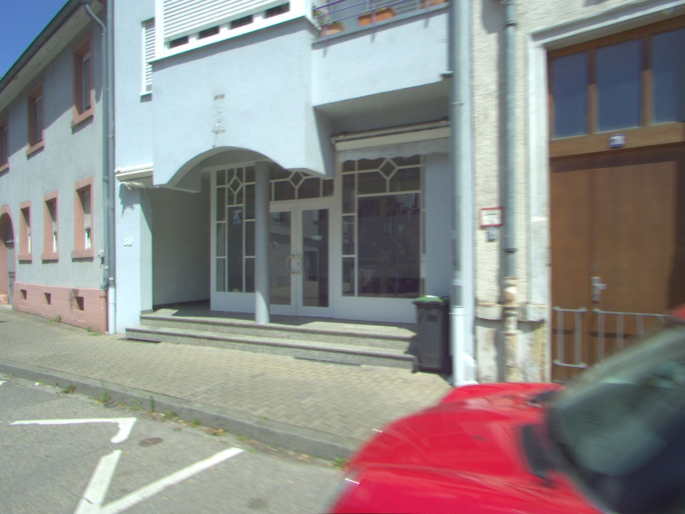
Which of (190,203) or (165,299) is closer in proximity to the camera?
(165,299)

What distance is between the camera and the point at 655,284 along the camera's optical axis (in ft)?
12.9

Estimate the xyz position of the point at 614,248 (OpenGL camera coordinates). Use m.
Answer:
(2.76, 0.09, -4.12)

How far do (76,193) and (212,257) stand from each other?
4.14 m

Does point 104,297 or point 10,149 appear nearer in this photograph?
point 104,297

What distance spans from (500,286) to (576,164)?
147 centimetres

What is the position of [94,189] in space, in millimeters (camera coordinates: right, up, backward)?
(-5398, 1415, -9524)

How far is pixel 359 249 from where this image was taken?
24.0 ft

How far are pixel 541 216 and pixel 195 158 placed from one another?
5.04m

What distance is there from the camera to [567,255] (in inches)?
172

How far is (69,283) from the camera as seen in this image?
34.8 feet

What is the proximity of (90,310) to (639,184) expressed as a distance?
32.9 ft

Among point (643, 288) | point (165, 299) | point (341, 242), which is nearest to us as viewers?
point (643, 288)

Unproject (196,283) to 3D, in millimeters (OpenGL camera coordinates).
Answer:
(-3507, -614, -10359)

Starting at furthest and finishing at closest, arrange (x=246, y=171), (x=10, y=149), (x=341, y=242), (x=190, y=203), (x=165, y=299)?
(x=10, y=149)
(x=190, y=203)
(x=165, y=299)
(x=246, y=171)
(x=341, y=242)

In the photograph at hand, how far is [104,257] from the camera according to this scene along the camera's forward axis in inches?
356

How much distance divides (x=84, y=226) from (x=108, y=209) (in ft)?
7.27

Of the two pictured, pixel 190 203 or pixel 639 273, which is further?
pixel 190 203

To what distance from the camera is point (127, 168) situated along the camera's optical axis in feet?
27.3

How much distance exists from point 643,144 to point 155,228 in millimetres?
8864

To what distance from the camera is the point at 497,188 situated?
460 centimetres

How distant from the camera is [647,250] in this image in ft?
13.0

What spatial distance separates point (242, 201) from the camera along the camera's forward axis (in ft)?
31.7
